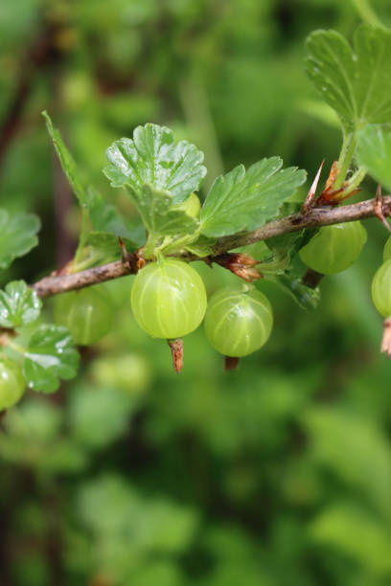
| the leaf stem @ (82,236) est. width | 0.1 centimetres |
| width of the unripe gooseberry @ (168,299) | 1.3 centimetres |
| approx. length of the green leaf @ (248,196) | 1.9 centimetres |
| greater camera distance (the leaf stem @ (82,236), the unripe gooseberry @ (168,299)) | the leaf stem |
